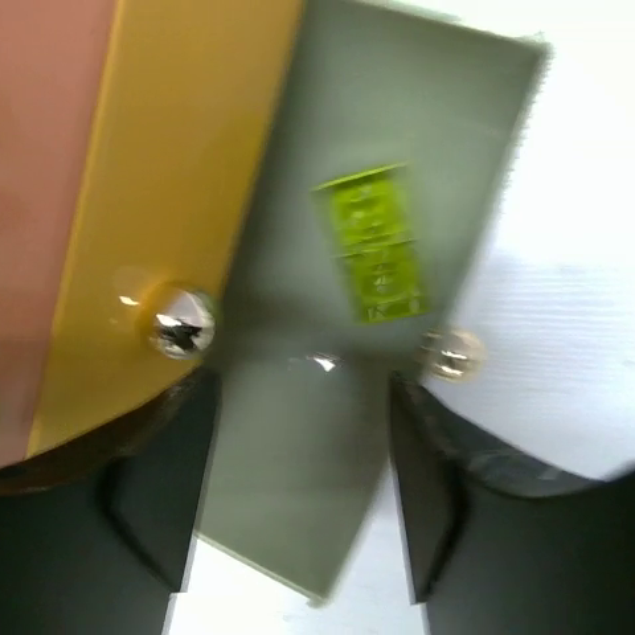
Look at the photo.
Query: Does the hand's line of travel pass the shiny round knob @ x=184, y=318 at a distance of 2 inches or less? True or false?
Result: True.
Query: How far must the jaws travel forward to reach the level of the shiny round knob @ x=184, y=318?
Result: The shiny round knob @ x=184, y=318 is 0.5 inches ahead.
